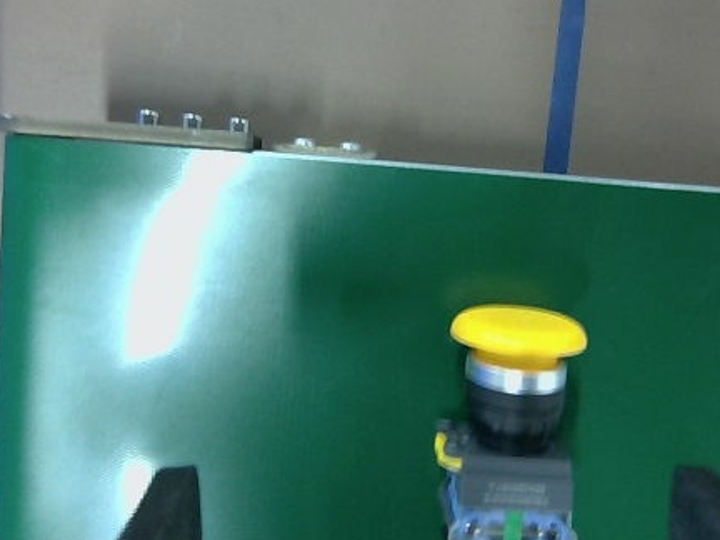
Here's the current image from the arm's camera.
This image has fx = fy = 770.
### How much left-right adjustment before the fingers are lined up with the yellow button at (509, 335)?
right by 0.026 meters

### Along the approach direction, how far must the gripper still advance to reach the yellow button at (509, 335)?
roughly 0.080 meters

